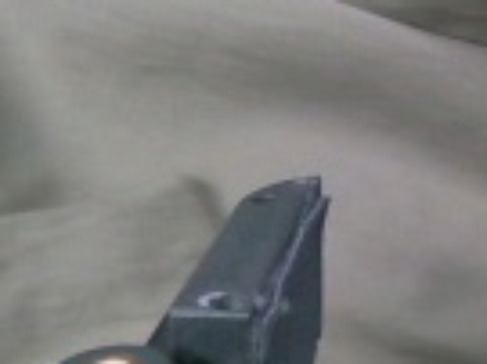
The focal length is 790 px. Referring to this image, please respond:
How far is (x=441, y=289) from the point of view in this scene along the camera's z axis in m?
0.16

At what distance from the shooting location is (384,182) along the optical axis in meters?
0.17

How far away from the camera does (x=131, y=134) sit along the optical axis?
0.20 meters

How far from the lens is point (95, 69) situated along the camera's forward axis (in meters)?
0.20

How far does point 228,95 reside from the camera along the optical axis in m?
0.19

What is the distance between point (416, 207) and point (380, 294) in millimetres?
22

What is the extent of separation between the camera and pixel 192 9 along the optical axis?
0.638 feet

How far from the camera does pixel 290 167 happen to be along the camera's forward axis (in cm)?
18.3

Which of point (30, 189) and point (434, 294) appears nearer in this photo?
point (434, 294)

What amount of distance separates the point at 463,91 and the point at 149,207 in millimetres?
76

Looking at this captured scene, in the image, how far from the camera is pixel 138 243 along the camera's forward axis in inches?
7.25

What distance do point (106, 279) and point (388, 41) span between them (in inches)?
3.21

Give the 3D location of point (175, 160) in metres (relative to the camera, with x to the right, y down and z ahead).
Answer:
(-0.015, -0.005, 0.193)

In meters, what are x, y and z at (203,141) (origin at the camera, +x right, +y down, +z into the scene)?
(-0.008, -0.009, 0.192)

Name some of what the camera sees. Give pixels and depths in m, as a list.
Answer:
- garment (192, 74): 0.194 m

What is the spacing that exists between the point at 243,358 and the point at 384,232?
0.337ft
